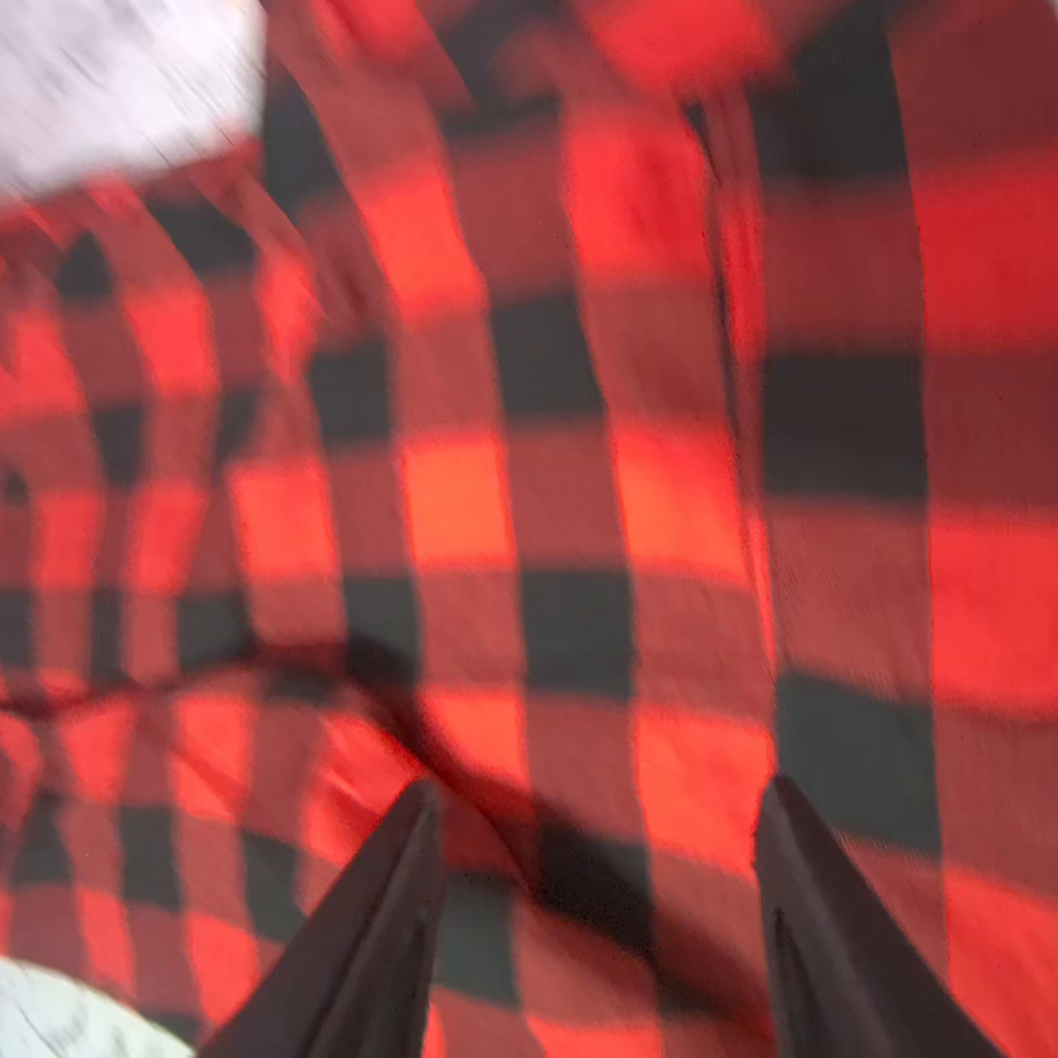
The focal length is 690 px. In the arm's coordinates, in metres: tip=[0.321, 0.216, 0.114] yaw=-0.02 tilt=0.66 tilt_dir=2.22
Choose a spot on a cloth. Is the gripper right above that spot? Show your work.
Cloth: at (695, 432)
Where the gripper would land: (757, 641)
Gap right in the image: about -0.016 m
Gap up in the image: about 0.054 m
Image right, in the arm's axes = (cos(yaw), sin(yaw)) = (cos(-0.02), sin(-0.02)) = (1.000, -0.020)
Image up, in the arm's axes = (-sin(yaw), cos(yaw)) = (0.020, 1.000)
Move = gap right * image right + gap up * image up = -0.016 * (1.000, -0.020) + 0.054 * (0.020, 1.000) = (-0.015, 0.054) m
Target = tip + move = (0.321, 0.216) + (-0.015, 0.054) = (0.306, 0.270) m
Distance to move = sqrt((-0.015)^2 + 0.054^2) = 0.056 m
Lined up (within 0.02 m)? 0.056 >= 0.02, so no
